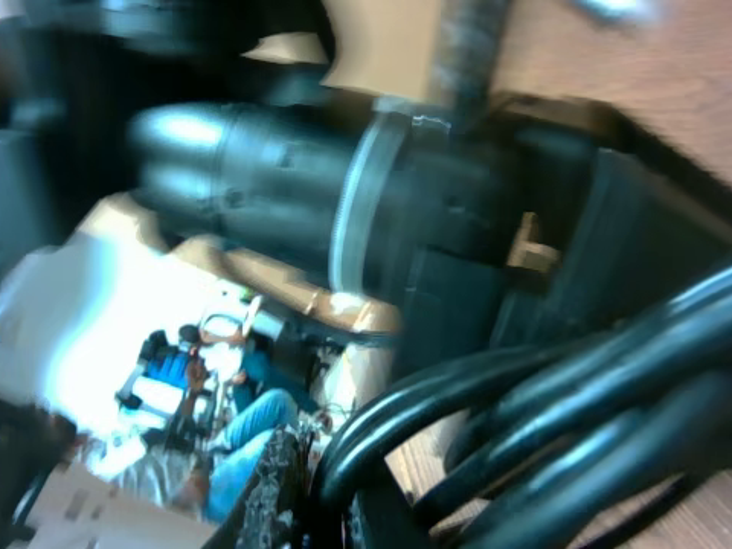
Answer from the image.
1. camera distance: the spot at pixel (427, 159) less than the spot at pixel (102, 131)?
yes
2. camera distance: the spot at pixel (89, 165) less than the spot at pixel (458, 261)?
no
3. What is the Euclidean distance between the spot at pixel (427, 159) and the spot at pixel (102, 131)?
They're about 9.6 cm apart.
